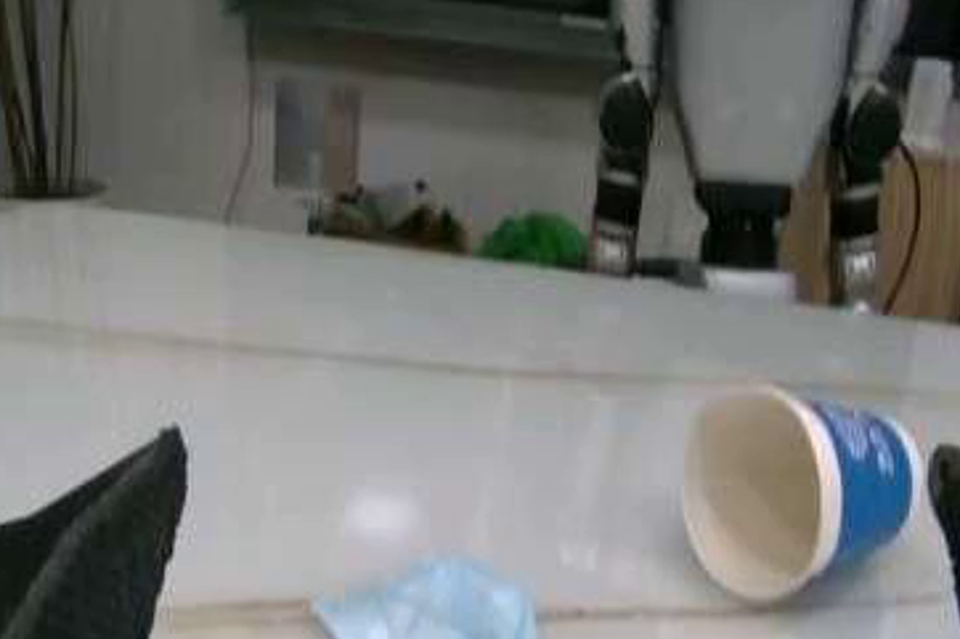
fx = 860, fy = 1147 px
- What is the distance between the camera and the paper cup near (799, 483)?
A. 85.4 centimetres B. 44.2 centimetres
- B
